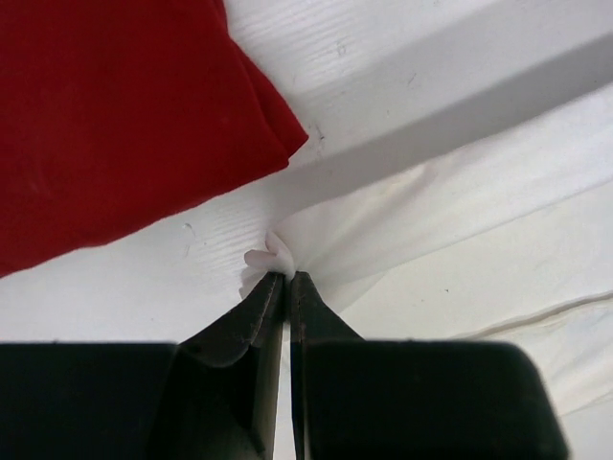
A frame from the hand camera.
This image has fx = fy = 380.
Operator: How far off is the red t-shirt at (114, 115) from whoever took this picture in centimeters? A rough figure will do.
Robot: 15
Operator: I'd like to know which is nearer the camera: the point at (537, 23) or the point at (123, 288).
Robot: point at (537, 23)
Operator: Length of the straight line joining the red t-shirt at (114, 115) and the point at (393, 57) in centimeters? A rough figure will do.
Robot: 14
